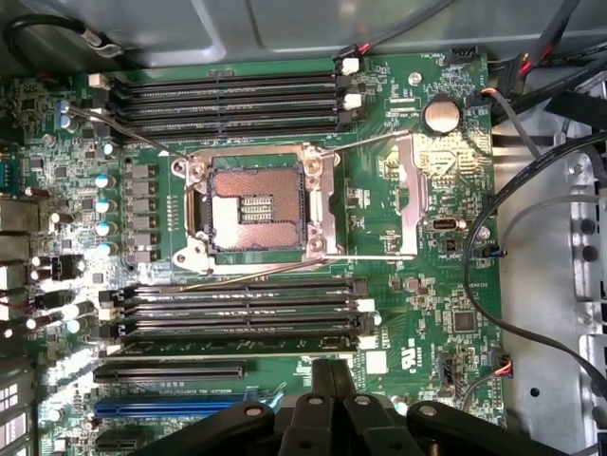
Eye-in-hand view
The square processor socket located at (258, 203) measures 57 mm across.
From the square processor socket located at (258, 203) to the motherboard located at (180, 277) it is 66 mm.
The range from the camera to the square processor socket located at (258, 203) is 226 mm.
